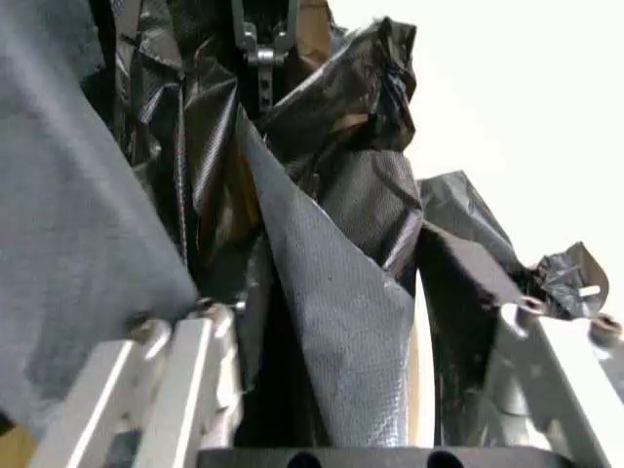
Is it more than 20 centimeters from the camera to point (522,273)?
yep
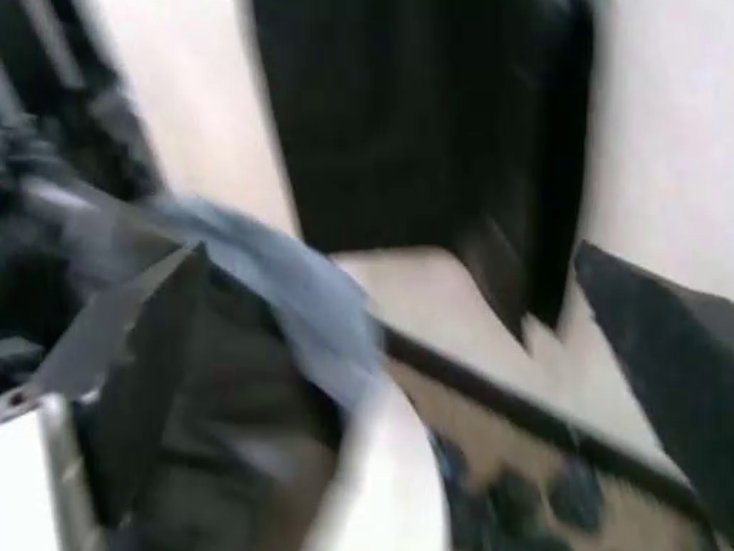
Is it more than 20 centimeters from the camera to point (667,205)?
yep
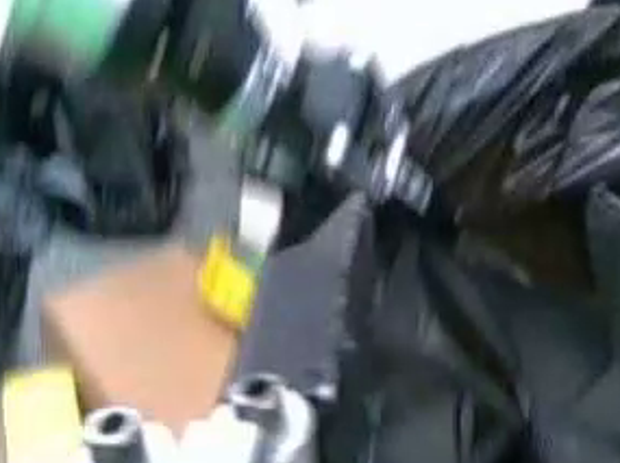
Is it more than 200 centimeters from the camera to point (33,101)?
nope
